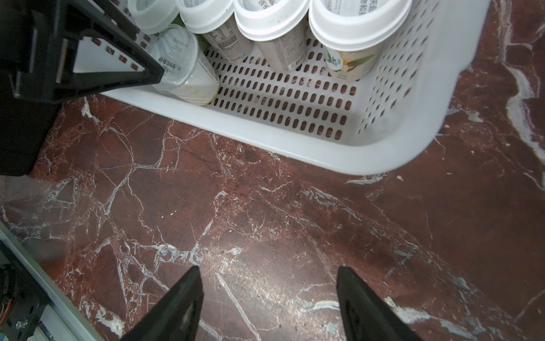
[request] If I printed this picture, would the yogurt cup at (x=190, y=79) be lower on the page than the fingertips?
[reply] no
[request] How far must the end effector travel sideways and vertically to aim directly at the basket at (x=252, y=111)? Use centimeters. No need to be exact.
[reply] left by 2 cm; up by 4 cm
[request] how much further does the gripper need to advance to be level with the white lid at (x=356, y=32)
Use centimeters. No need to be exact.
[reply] 10 cm
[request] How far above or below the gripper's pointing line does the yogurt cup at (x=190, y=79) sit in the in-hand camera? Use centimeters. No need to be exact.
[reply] up by 7 cm
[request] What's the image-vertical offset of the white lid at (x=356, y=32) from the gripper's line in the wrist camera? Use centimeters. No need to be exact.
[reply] up by 11 cm
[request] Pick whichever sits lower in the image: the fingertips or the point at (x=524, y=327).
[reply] the point at (x=524, y=327)
